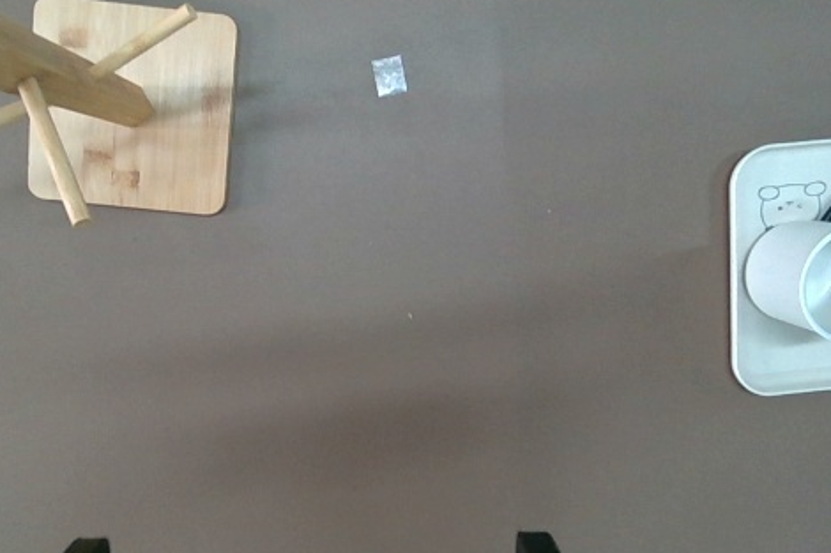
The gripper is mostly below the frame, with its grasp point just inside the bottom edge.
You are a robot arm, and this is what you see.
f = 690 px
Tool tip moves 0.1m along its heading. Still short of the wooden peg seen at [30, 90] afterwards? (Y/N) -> Y.
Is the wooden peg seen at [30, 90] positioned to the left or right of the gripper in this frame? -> My answer: left.
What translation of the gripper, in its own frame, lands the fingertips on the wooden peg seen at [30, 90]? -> It's 0.153m left, 0.146m up and 0.185m forward.
